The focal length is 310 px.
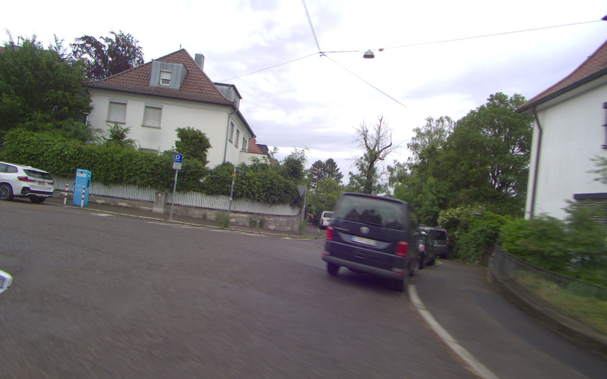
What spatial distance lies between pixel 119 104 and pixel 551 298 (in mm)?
26127

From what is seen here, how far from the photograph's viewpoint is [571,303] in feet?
18.2

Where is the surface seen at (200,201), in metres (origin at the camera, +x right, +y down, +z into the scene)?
(-5.94, 0.16, 17.76)

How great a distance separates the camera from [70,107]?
20711mm

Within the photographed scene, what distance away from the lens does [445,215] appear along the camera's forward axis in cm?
1978

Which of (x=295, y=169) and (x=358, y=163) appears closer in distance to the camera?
(x=295, y=169)

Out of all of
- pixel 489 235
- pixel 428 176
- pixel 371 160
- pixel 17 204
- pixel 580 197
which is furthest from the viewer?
pixel 371 160

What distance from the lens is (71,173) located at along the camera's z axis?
695 inches

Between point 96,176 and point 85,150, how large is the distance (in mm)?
1502

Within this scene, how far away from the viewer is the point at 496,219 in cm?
1637

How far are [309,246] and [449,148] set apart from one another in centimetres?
1734

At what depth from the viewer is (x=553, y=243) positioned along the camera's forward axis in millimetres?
7669

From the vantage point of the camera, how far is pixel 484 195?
2173cm

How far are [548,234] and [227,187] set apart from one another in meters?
14.5

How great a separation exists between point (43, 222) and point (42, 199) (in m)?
8.97

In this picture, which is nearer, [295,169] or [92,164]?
[92,164]

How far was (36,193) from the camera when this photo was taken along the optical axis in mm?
13960

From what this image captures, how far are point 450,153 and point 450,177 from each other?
1.76 metres

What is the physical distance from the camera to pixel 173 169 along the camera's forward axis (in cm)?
1738

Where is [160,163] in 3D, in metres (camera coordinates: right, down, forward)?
(-8.08, -1.88, 17.45)

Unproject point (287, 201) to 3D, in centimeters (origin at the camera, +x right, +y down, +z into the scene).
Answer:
(-113, 21, 2017)

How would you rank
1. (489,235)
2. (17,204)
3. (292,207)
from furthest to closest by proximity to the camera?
(292,207)
(489,235)
(17,204)

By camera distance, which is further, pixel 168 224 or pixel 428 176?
pixel 428 176
